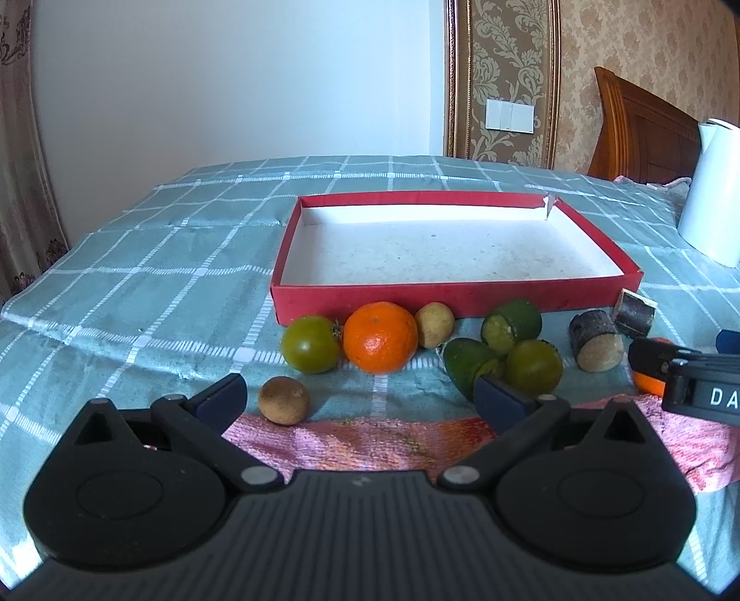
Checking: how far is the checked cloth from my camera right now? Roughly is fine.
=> 30 cm
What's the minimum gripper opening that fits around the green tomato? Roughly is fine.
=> 3 cm
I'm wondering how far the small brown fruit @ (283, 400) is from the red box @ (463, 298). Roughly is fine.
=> 13 cm
